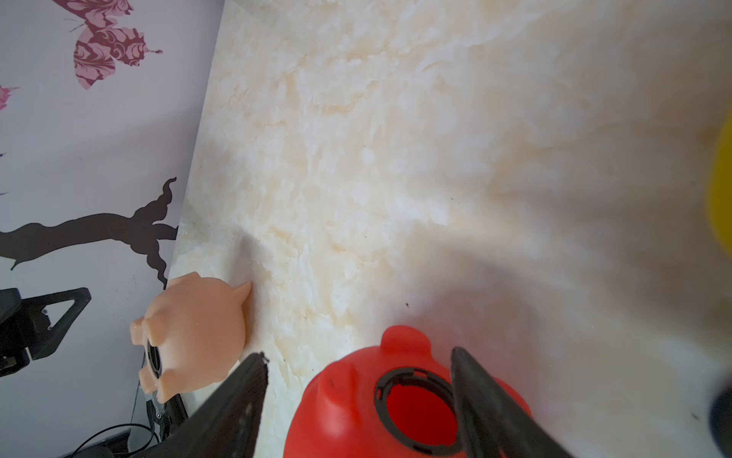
depth at the peach-pink piggy bank at pixel (191, 333): 26.1 cm
the peach-pink piggy bank at pixel (191, 333) offset from gripper (L/R): 17.0 cm to the left
